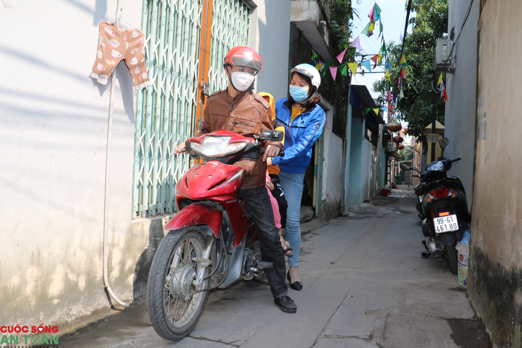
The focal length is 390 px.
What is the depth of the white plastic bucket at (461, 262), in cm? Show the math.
Opposite edges: (462, 243), (463, 287)
Real size ≈ 38.4 cm
Apparent size = sqrt((463 - 462)^2 + (287 - 243)^2) = 44 px
Distance = focal length * real size / apparent size = 390 * 38.4 / 44 = 340.4 cm
